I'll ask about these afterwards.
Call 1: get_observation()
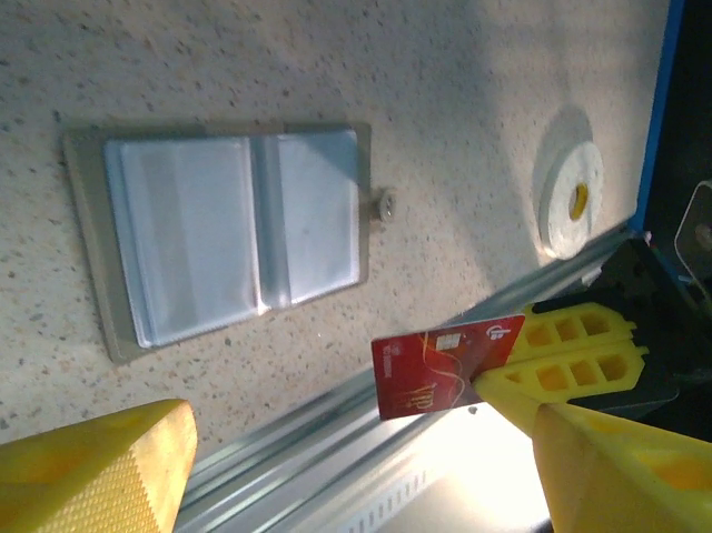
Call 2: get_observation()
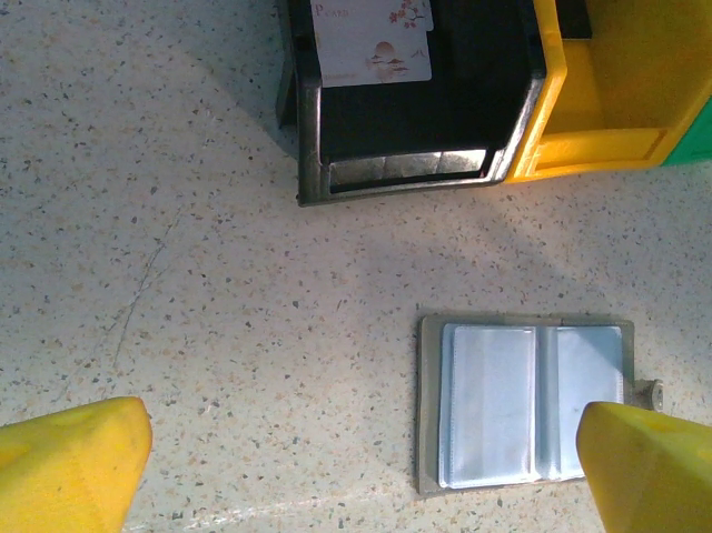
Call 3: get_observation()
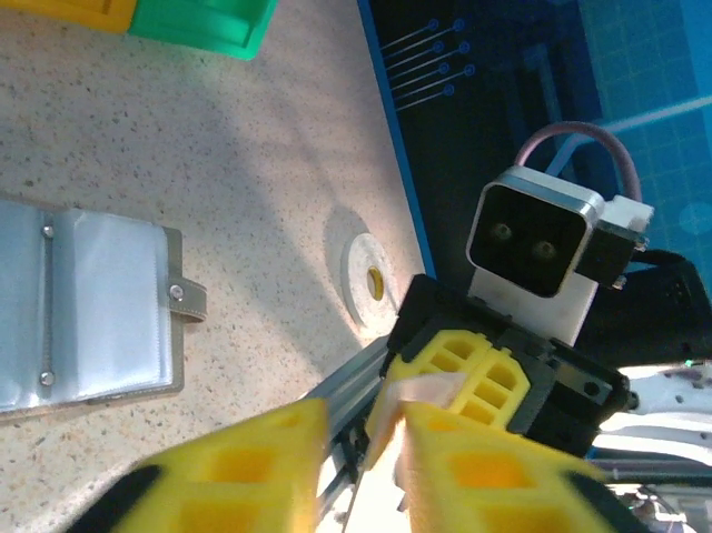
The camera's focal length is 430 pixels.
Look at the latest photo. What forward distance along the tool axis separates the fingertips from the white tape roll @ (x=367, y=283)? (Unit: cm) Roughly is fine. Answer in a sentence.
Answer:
Along where the gripper points, the separation between its tips and the white tape roll @ (x=367, y=283) is 38 cm.
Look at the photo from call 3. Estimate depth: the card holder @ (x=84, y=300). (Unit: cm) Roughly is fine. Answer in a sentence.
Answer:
The picture puts the card holder @ (x=84, y=300) at a depth of 22 cm.
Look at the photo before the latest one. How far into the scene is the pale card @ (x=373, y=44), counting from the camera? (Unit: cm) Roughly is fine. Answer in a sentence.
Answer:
The pale card @ (x=373, y=44) is at a depth of 26 cm.
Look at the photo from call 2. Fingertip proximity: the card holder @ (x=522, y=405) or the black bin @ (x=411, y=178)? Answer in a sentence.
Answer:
Weighing the card holder @ (x=522, y=405) against the black bin @ (x=411, y=178), the one closer to the hand is the black bin.
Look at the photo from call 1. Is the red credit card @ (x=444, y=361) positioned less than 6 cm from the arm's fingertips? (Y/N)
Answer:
N
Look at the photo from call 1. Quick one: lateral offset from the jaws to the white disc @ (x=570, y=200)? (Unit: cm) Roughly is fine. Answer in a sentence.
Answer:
The arm's lateral step to align the jaws with the white disc @ (x=570, y=200) is 22 cm right.
